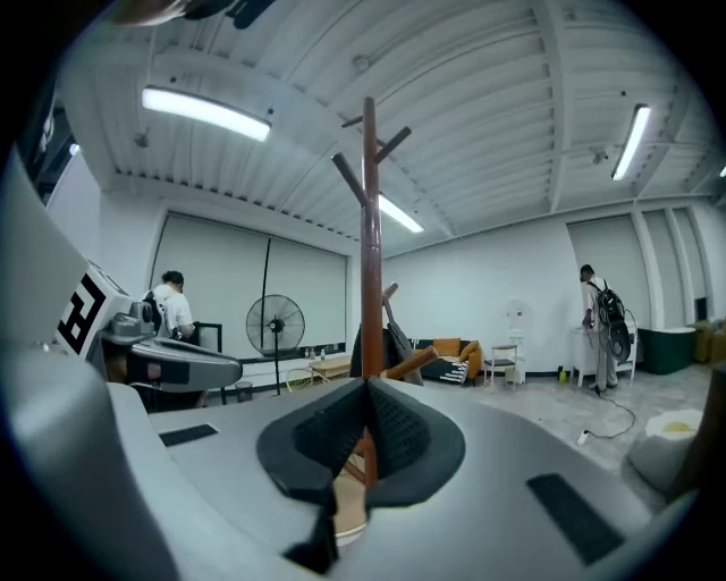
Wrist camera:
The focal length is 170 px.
Input: distance from camera to the spot at 431,205?
A. 3.06 metres B. 8.58 metres C. 14.37 metres D. 5.13 metres
Output: A.
Input: The spot at 263,364 or the spot at 284,305: which one is nearer the camera?
A. the spot at 284,305 B. the spot at 263,364
Output: A.
Input: distance camera the spot at 459,299
A. 2.07 metres B. 3.92 metres
Output: B.
Input: What's the distance to the spot at 216,334 from the camera position?
A. 3.77 metres B. 1.90 metres C. 0.95 metres
Output: B.
Input: Let me know whether the spot at 498,361 is farther from the camera than 1 metre.
A. Yes B. No
Output: A.
Input: Distance of the spot at 343,269 from the lens?
A. 4.92 metres B. 2.45 metres
Output: A.
